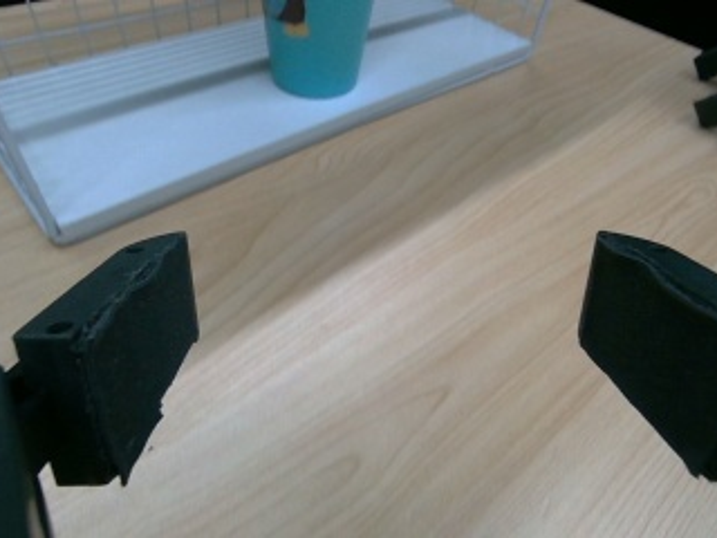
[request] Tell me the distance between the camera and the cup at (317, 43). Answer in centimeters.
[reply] 29.0 cm.
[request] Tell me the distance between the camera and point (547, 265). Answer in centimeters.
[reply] 26.1 cm.
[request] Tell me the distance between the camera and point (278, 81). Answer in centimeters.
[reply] 32.1 cm.
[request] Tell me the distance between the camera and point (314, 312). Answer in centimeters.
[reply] 22.5 cm.
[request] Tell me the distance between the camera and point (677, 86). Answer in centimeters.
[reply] 42.5 cm.
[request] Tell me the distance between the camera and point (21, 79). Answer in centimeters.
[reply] 31.0 cm.
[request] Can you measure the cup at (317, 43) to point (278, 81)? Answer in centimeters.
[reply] 4.3 cm.
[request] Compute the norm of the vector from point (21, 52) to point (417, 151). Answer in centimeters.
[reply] 30.2 cm.
